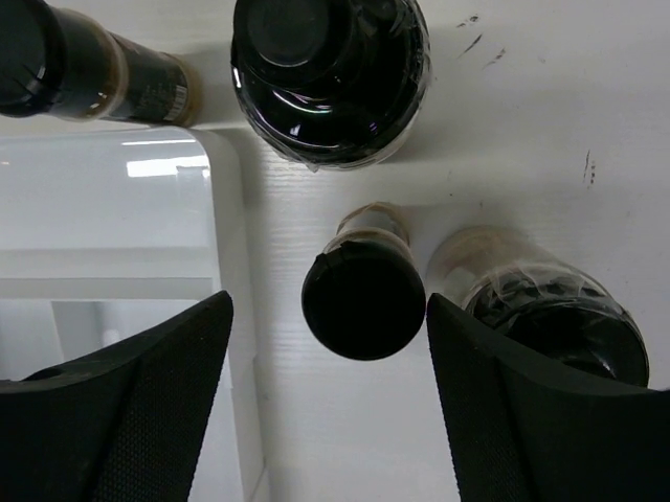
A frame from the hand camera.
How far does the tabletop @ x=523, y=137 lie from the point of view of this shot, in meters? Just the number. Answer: 0.213
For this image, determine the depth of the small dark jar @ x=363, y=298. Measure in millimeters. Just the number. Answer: 128
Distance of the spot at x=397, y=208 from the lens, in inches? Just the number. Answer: 9.0
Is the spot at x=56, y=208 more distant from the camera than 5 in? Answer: yep
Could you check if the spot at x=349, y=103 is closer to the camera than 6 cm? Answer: nope
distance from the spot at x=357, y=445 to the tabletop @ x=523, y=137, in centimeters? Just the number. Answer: 21.1
